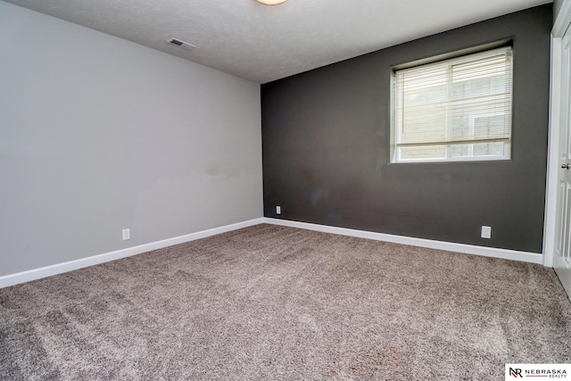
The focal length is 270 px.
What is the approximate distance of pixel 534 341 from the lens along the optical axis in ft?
4.89

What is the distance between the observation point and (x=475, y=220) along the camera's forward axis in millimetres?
2932

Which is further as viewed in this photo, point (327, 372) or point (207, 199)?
point (207, 199)

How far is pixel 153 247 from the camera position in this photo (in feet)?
11.0

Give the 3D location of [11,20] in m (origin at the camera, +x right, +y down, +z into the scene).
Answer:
(-2.40, -1.48, 2.32)

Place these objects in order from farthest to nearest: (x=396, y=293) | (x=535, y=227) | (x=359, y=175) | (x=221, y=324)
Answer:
(x=359, y=175), (x=535, y=227), (x=396, y=293), (x=221, y=324)

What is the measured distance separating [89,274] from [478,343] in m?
3.21

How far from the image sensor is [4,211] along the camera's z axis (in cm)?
233

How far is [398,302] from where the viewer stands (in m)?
1.95

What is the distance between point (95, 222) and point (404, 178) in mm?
3649

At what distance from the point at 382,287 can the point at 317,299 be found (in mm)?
590

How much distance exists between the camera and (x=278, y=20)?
268cm

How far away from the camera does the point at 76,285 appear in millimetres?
2348

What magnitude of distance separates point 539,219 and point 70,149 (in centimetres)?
472

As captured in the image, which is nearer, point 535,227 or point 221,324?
point 221,324

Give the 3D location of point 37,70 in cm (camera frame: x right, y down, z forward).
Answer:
(-231, -111, 247)

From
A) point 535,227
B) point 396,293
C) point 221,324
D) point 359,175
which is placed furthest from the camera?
point 359,175

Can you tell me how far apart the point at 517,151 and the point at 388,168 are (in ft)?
4.23

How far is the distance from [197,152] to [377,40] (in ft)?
9.05

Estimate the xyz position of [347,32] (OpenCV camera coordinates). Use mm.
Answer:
(691, -1759, 2957)

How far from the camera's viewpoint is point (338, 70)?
151 inches

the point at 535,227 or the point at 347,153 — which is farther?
the point at 347,153

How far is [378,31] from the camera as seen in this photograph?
295 cm
